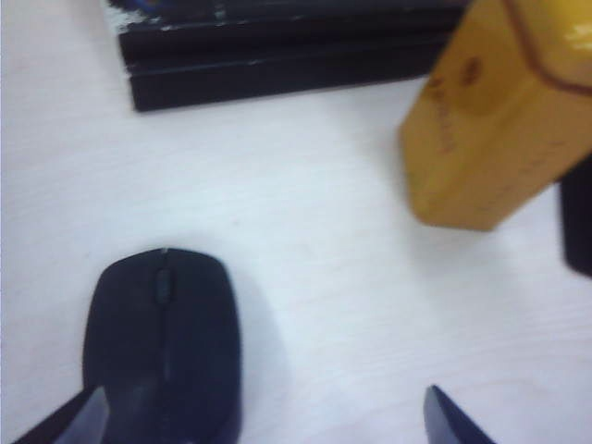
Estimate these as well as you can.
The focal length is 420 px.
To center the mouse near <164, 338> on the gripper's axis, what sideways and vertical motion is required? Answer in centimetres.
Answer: Shift 4.6 cm left and 3.9 cm down.
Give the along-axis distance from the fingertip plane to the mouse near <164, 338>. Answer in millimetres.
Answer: I'd say 56 mm.
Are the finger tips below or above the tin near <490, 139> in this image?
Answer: The finger tips appear below the tin near <490, 139> in the image.
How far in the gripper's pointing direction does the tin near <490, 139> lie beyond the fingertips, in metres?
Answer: 0.125 m along the approach axis.
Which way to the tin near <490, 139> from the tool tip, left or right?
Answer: Looks like right.
